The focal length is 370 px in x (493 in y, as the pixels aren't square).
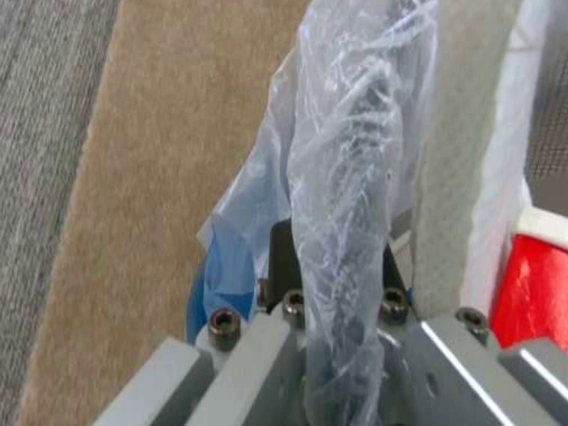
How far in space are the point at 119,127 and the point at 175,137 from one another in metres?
0.06

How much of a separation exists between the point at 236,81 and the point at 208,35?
64 mm

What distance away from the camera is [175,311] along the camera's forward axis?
0.37m

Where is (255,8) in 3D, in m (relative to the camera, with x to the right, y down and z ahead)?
(-0.040, -0.216, 0.515)

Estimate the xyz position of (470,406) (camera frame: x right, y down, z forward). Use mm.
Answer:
(38, 30, 74)

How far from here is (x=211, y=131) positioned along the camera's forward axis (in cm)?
43.9

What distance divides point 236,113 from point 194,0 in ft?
0.48

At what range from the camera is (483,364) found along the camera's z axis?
0.08m

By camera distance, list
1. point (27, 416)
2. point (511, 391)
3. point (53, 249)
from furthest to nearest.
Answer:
1. point (53, 249)
2. point (27, 416)
3. point (511, 391)

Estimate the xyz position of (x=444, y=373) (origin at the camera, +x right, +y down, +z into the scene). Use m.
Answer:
(0.036, 0.027, 0.082)

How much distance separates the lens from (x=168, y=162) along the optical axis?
415 mm

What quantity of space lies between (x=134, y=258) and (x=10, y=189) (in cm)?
14.0

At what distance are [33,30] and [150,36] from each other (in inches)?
5.31

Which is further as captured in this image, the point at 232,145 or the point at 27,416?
the point at 232,145

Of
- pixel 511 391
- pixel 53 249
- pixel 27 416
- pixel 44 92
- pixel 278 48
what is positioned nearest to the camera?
pixel 511 391

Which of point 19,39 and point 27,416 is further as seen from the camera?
point 19,39

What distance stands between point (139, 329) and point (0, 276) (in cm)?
13.9

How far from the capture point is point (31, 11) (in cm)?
44.7

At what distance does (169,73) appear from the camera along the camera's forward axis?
0.45 m

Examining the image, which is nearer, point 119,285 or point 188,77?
point 119,285

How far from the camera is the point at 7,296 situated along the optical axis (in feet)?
1.14

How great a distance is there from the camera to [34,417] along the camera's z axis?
31.8cm

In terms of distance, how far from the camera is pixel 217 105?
17.82 inches
